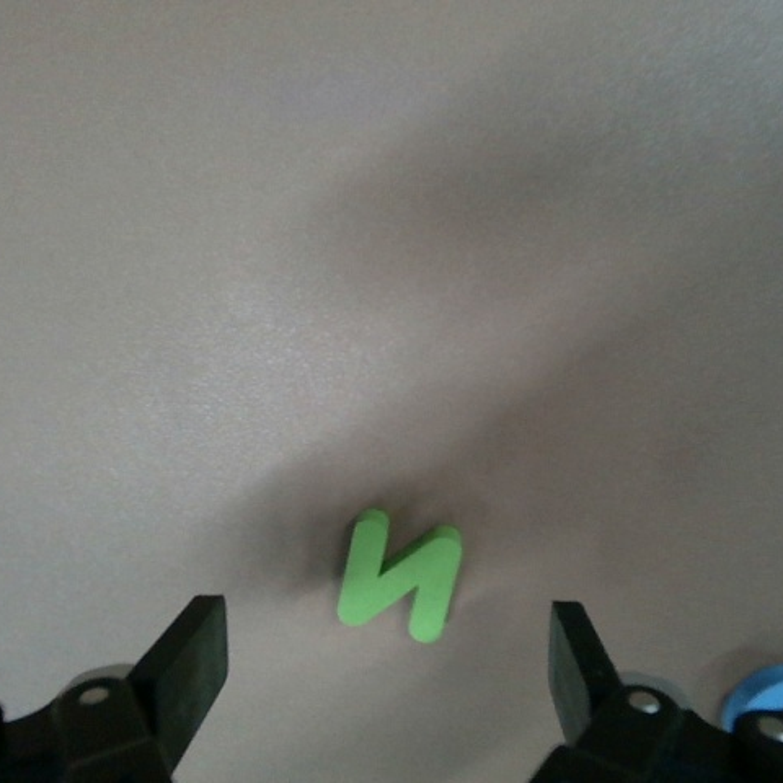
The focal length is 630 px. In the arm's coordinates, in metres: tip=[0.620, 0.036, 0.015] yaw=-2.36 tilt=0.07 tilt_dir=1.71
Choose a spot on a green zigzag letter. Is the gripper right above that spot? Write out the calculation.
Green zigzag letter: pixel (424, 566)
Spot straight below the gripper: (394, 607)
Offset right in the image ≈ 0.010 m
Offset up in the image ≈ 0.016 m
Image right, in the arm's axes = (cos(yaw), sin(yaw)) = (cos(-2.36), sin(-2.36)) = (-0.710, -0.704)
Image up, in the arm's axes = (-sin(yaw), cos(yaw)) = (0.704, -0.710)
Move = offset right × image right + offset up × image up = 0.010 × (-0.710, -0.704) + 0.016 × (0.704, -0.710) = (0.004, -0.018) m
Target = tip + move = (0.620, 0.036) + (0.004, -0.018) = (0.624, 0.018) m
Length of the move = √(0.004² + (-0.018)²) = 0.018 m
Lined up (within 0.02 m)? 0.018 < 0.02, so yes
